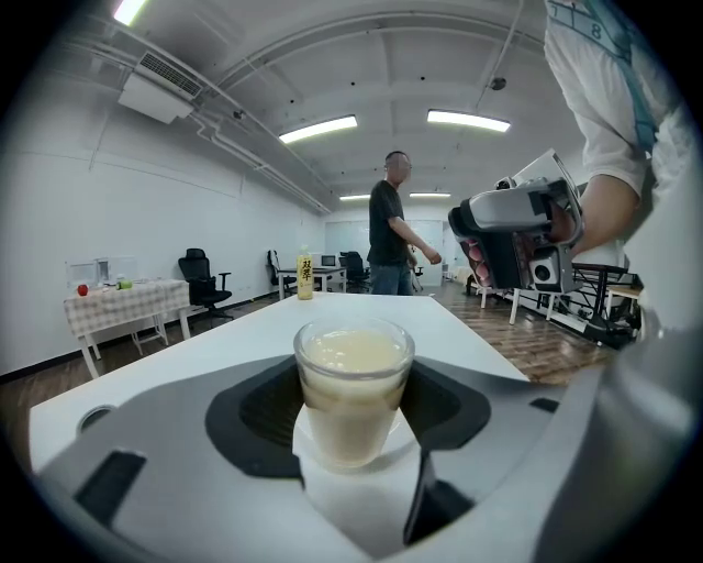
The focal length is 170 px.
**which one closer to camera, the point at (x=230, y=156) or the point at (x=377, y=167)?**
The point at (x=230, y=156), by the look of it.

**the depth at the point at (x=283, y=267)?**
Somewhere near 4.18 m.

**What's the distance from my viewpoint to the point at (x=379, y=175)?**
It's 4.69 m away.

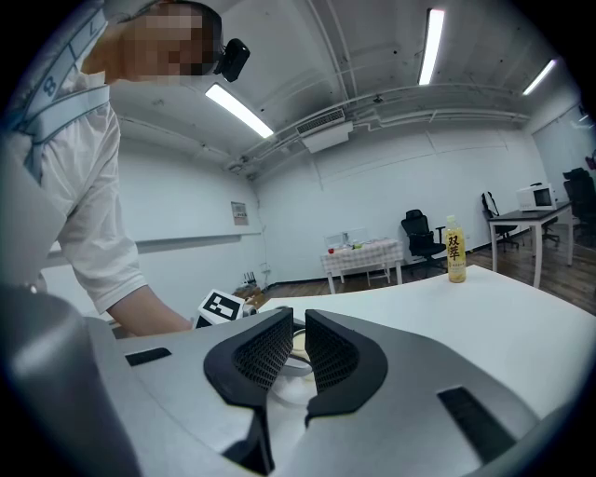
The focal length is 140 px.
**which one closer to camera, the point at (x=312, y=201) or the point at (x=415, y=248)?**
The point at (x=415, y=248), by the look of it.

**the depth at the point at (x=287, y=143)?**
Somewhere near 2.50 m.

**What's the distance from my viewpoint to the point at (x=421, y=171)?**
It's 2.05 m away.

